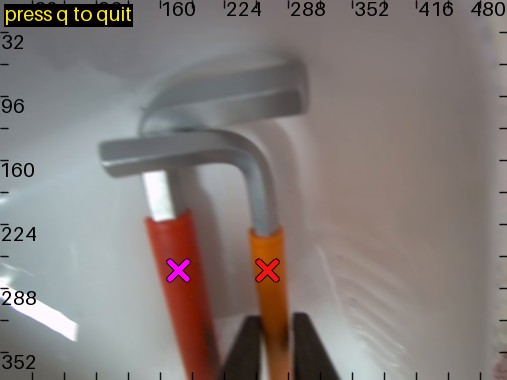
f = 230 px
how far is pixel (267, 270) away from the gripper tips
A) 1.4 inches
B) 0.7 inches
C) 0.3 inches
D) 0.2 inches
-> A) 1.4 inches
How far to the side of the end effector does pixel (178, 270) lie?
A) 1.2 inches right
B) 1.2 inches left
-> B) 1.2 inches left
